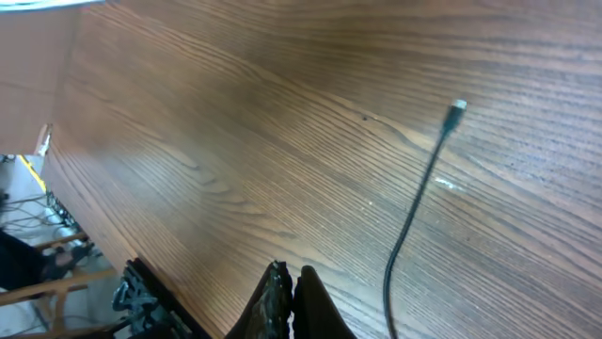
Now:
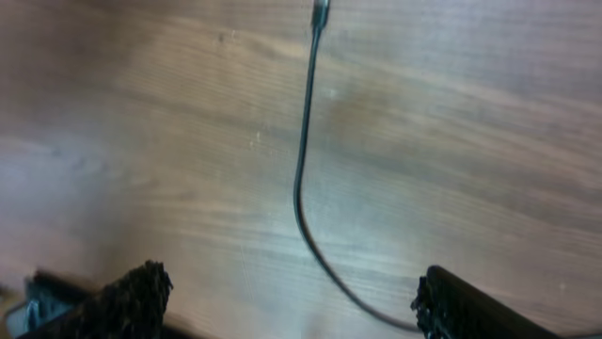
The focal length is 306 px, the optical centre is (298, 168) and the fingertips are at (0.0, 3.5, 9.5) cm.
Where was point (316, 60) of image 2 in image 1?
[438, 154]
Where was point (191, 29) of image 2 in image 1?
[342, 106]
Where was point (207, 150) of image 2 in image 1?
[320, 201]
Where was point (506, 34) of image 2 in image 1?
out of view
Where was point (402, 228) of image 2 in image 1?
[490, 335]
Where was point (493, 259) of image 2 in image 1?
out of view
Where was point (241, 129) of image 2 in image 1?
[357, 193]
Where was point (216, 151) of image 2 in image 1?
[328, 205]
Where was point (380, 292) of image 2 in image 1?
out of view
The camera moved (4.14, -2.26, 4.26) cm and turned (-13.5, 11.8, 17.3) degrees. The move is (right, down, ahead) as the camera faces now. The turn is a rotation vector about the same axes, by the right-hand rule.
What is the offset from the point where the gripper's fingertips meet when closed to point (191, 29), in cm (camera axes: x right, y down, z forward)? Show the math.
Match in image 1: (342, 106)
Lens distortion: small
With the camera's turn undone = (342, 106) rotated by (13.5, -11.8, -17.3) degrees = (247, 25)
Parallax in x = 247 − 191 = 56 px
Pixels from centre = 247 − 298 = -51 px
Depth = (focal length × move right − pixels from centre × move ahead) / parallax = (306 × 4.14 − (-51) × 4.26) / 56 = (1266.84 − (-217.26)) / 56 = 1484.1 / 56 = 26.5 cm
Right of the camera = (x − centre x) × depth / focal length = (191 − 298) × 26.5 / 306 = -9.3 cm
Down from the camera = (y − centre y) × depth / focal length = (29 − 168) × 26.5 / 306 = -12.0 cm
From the fingertips = (right, down, depth) − fingertips = (-9.3, -12.0, 26.5) − (0.0, 3.5, 9.5) = (-9.3, -15.5, 17.0) cm
Would closing now pinch that exact spot? no
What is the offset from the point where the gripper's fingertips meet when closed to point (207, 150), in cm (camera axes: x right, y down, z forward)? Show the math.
Match in image 1: (320, 201)
Lens distortion: small
With the camera's turn undone = (320, 201) rotated by (13.5, -11.8, -17.3) degrees = (255, 131)
Parallax in x = 255 − 207 = 48 px
Pixels from centre = 255 − 298 = -43 px
Depth = (focal length × move right − pixels from centre × move ahead) / parallax = (306 × 4.14 − (-43) × 4.26) / 48 = (1266.84 − (-183.18)) / 48 = 1450.02 / 48 = 30.2 cm
Right of the camera = (x − centre x) × depth / focal length = (207 − 298) × 30.2 / 306 = -9.0 cm
Down from the camera = (y − centre y) × depth / focal length = (150 − 168) × 30.2 / 306 = -1.8 cm
From the fingertips = (right, down, depth) − fingertips = (-9.0, -1.8, 30.2) − (0.0, 3.5, 9.5) = (-9.0, -5.3, 20.7) cm
Would closing now pinch that exact spot? no
